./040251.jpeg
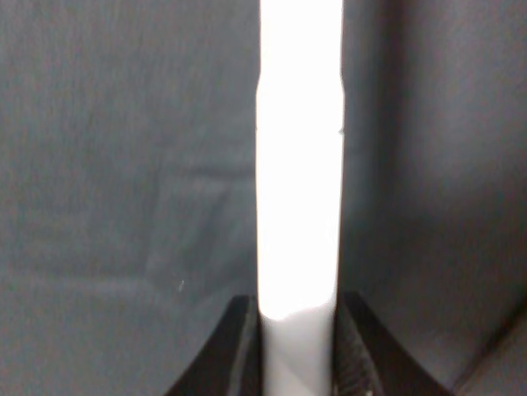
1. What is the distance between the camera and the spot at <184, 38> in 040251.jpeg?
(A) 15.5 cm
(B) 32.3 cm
A
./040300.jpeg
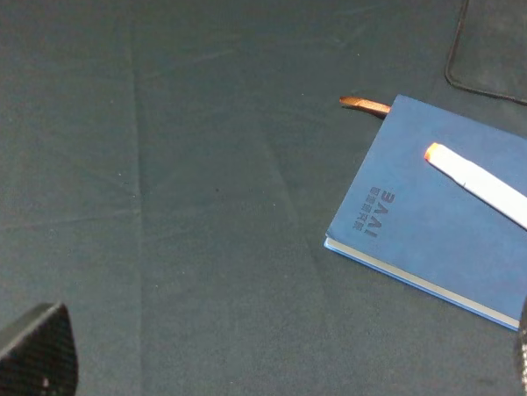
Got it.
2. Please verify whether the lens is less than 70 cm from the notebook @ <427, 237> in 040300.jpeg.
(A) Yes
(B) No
A
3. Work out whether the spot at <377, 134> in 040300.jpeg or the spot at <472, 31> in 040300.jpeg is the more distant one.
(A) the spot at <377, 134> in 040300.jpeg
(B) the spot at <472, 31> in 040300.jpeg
B
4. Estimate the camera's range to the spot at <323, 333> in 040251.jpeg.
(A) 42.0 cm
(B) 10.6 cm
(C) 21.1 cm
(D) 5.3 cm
B
